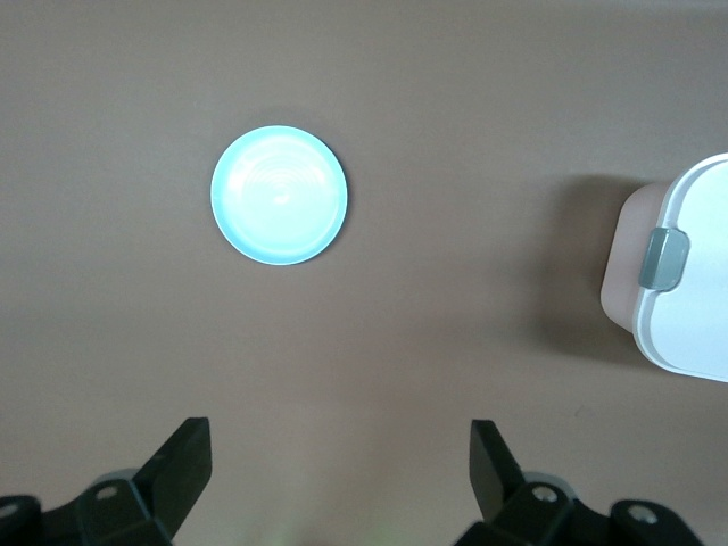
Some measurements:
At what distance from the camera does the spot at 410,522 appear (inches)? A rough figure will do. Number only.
27
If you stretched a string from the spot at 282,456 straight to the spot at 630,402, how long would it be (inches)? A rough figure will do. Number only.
21
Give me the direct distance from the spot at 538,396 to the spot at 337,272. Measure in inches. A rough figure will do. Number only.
14
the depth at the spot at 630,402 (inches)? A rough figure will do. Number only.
25
